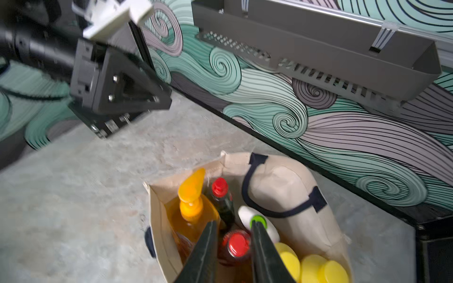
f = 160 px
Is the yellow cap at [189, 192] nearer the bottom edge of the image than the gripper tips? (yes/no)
No.
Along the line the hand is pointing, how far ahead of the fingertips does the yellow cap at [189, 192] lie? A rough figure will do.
11 centimetres.
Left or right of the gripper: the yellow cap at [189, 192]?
Left.
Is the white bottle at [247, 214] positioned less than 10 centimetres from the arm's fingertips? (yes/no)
No.
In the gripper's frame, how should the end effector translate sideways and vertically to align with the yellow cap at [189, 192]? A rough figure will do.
Left 6 centimetres / down 8 centimetres.
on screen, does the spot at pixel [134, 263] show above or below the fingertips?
Below.
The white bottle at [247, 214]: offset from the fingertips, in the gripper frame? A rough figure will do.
Right 3 centimetres / down 15 centimetres / forward 14 centimetres.
